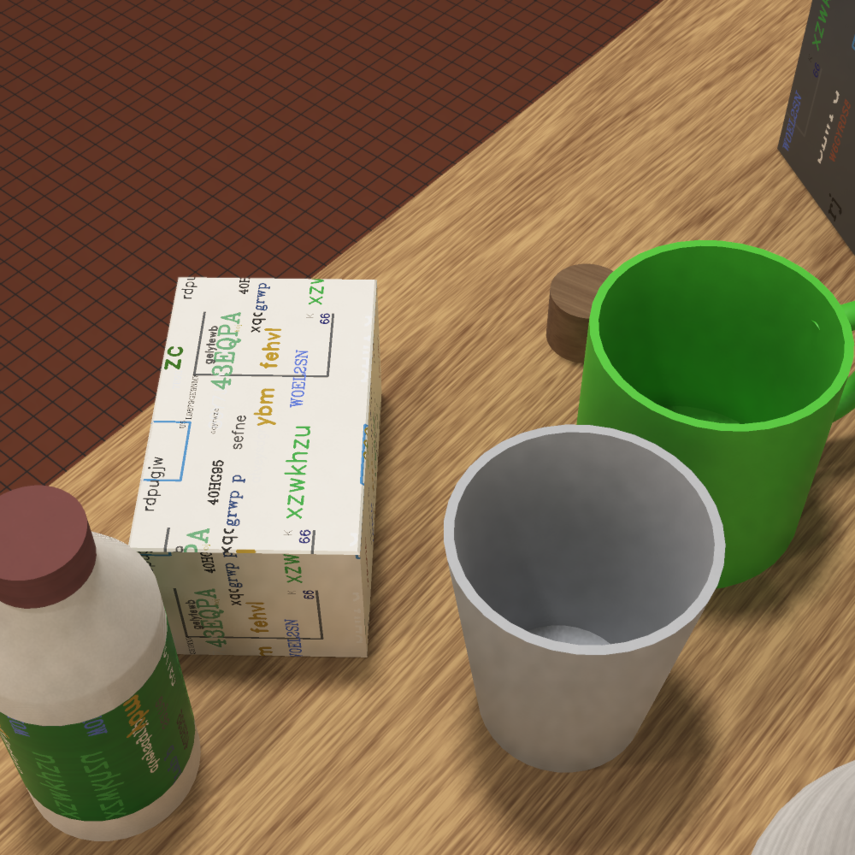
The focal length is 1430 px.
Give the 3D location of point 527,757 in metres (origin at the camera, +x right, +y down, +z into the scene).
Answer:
(0.032, 0.106, 0.458)

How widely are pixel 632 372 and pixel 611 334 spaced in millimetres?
34

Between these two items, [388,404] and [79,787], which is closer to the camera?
[79,787]

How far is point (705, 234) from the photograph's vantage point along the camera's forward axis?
623 mm

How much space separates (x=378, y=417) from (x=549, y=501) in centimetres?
11.1

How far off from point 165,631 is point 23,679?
0.144ft

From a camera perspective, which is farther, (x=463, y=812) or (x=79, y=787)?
(x=463, y=812)

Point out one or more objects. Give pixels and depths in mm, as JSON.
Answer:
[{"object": "bottle", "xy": [88, 674], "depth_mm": 379}, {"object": "box", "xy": [265, 467], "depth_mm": 461}]

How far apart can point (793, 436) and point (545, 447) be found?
0.08 meters

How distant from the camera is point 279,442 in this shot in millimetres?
468

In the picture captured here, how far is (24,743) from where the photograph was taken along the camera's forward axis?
1.316 ft

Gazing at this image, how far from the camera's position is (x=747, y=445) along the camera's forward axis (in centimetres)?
44.3

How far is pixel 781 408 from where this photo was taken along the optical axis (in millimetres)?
525

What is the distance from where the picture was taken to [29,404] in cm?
161.4

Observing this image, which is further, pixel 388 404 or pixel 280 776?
pixel 388 404

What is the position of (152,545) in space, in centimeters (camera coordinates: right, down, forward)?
(-8.5, 3.6, 44.2)

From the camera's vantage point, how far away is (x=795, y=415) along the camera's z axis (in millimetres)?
442

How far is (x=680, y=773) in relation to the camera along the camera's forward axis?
1.514ft
